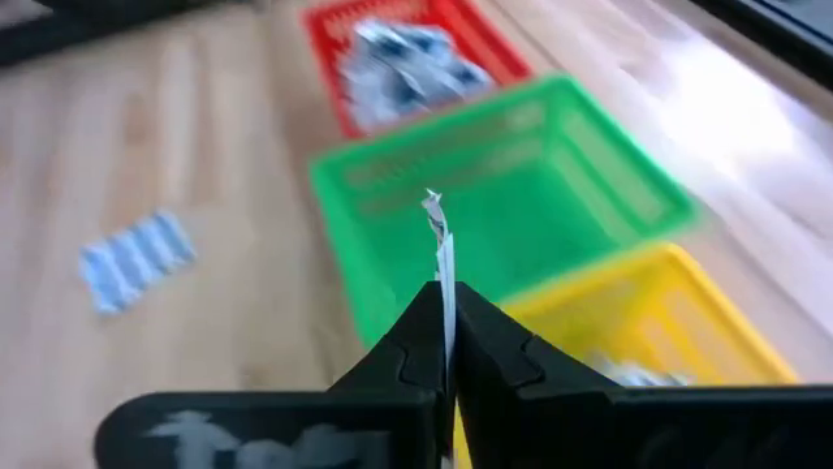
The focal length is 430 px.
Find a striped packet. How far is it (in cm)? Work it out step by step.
Pixel: (128, 261)
Opposite edges: (88, 286), (186, 238)
Apparent span = sqrt((186 - 88)^2 + (286 - 238)^2) = 109 px
Physical span: about 6.7 cm
Depth = focal length * physical span / apparent span = 430 * 6.7 / 109 = 26.4 cm
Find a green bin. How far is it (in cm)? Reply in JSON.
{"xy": [560, 196], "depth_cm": 25.5}
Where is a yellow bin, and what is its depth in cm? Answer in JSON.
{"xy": [641, 312], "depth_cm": 19.2}
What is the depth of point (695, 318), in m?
0.166
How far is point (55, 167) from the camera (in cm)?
34.2
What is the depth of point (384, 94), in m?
0.258
